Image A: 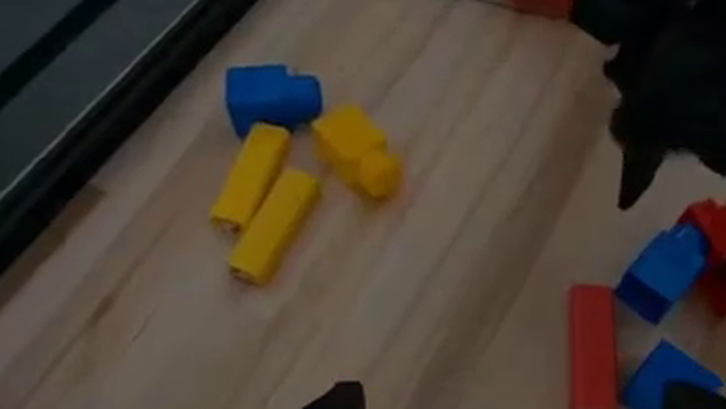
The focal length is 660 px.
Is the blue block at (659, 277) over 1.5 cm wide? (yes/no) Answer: yes
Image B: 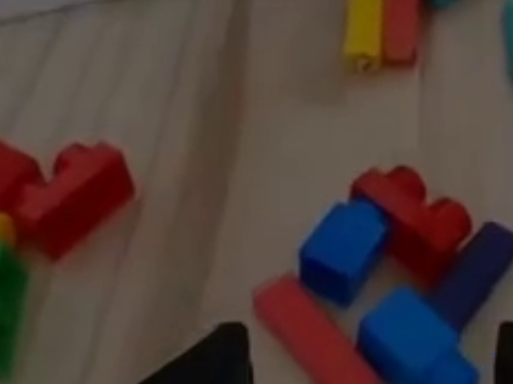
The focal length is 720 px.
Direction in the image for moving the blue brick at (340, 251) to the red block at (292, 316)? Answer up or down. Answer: down
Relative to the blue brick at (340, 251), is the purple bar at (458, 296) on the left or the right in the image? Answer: right
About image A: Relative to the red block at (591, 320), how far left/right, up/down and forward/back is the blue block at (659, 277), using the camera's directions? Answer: 4 cm to the right, 2 cm up, 1 cm back
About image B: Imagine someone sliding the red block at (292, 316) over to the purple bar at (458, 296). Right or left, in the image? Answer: right
